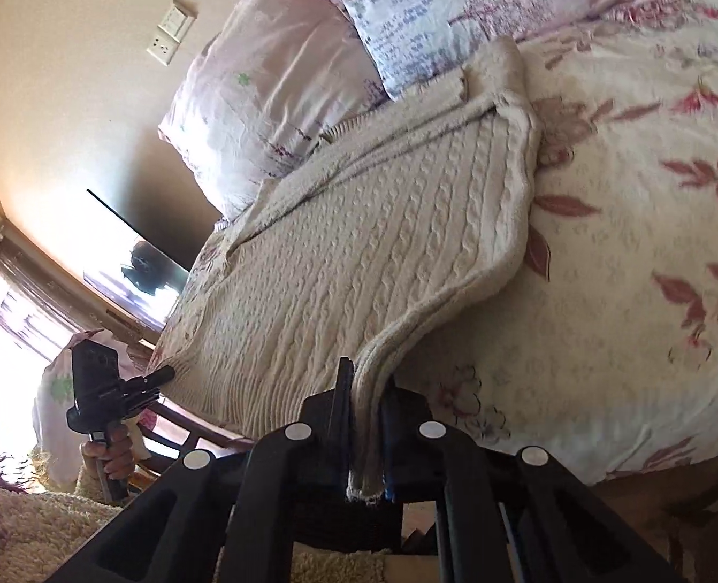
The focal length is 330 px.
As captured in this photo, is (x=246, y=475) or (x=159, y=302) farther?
(x=159, y=302)

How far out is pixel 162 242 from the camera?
1.036 metres

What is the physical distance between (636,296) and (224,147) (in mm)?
649

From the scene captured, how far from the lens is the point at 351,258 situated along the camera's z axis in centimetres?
24.0

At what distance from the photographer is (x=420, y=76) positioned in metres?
0.376

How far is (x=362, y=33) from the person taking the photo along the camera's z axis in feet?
1.205

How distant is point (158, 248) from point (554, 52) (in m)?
1.215

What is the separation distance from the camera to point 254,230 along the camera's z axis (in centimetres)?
48.5

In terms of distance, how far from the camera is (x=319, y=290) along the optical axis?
0.247m

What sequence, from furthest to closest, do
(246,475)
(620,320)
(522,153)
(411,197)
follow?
(411,197), (522,153), (620,320), (246,475)

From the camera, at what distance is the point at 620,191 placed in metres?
0.115

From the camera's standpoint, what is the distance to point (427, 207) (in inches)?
8.35

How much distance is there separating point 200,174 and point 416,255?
2.183ft

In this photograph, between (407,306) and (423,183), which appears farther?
(423,183)

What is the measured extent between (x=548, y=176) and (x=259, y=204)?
0.491 m

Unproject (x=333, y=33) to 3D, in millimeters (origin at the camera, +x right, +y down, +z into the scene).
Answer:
(-41, -396, 391)

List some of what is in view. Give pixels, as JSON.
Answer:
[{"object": "fleecy garment", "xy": [16, 524]}]

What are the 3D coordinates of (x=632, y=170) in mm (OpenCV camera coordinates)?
(135, -59, 113)
